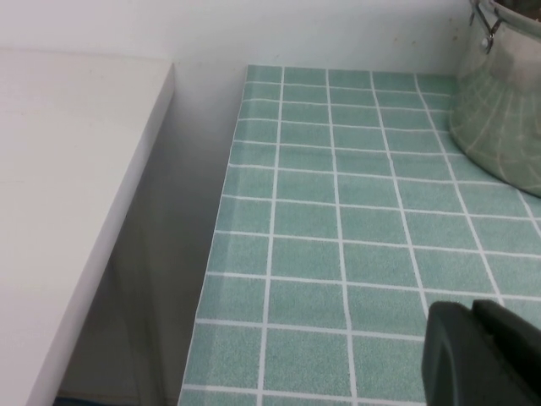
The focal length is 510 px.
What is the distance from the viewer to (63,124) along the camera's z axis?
0.437 metres

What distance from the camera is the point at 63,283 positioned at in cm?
30.5

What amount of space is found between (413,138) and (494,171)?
74 mm

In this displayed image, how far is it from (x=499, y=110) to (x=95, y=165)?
0.308 m

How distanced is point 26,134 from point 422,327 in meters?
0.338

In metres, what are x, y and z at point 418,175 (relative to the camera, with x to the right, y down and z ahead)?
(0.120, -0.027, 0.405)

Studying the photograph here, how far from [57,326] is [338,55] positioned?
0.386 m

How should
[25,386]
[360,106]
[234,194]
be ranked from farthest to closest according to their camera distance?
1. [360,106]
2. [234,194]
3. [25,386]

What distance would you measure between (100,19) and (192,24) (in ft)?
0.301

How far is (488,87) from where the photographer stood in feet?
1.279

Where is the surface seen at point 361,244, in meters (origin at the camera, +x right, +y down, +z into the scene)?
(0.062, 0.023, 0.339)

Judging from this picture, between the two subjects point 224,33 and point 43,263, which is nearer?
point 43,263

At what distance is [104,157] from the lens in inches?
15.92

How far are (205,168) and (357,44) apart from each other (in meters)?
0.227

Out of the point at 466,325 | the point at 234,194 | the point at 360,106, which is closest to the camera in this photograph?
the point at 466,325

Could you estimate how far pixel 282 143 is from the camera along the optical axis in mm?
429

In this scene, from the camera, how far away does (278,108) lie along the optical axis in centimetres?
47.4

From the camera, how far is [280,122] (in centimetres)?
45.6

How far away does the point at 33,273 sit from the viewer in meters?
0.310

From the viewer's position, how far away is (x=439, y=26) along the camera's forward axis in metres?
0.514

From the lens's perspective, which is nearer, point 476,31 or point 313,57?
point 476,31

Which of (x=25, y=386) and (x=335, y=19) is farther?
(x=335, y=19)

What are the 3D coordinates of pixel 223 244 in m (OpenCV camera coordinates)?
(-0.029, 0.023, 0.332)
